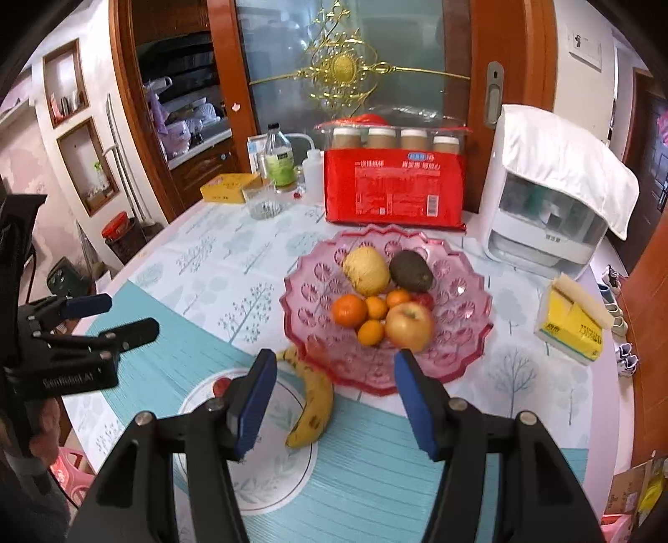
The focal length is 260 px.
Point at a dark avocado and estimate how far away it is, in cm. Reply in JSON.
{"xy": [409, 270], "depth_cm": 33.9}
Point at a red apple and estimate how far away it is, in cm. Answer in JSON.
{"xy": [409, 323], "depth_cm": 28.9}
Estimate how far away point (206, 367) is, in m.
0.335
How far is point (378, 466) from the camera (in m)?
0.235
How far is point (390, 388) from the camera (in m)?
0.235
